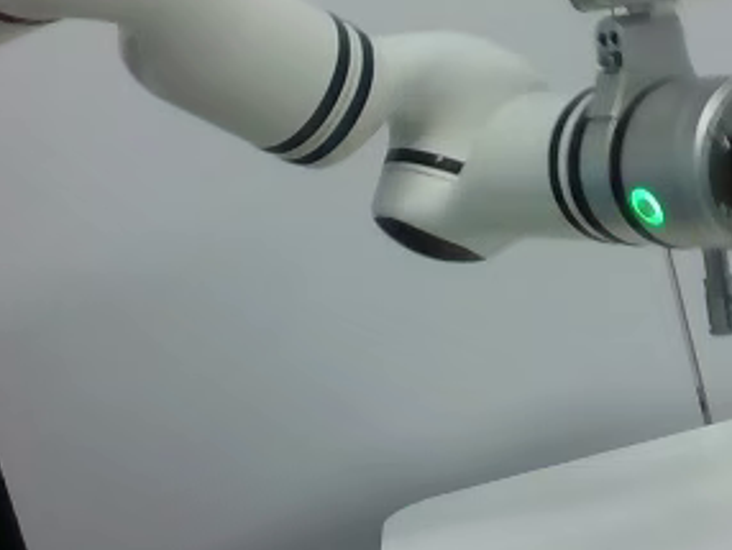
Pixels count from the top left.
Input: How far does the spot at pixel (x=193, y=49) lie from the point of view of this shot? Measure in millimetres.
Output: 516 mm.
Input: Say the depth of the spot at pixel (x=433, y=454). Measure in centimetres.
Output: 87.5 cm.
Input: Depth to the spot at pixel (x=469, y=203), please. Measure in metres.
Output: 0.573 m.
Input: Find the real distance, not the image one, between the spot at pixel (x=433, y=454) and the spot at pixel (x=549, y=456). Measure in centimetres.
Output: 6.5 cm.
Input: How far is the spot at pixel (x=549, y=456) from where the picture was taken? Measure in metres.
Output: 0.873 m.
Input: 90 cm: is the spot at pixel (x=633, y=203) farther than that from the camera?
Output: No.
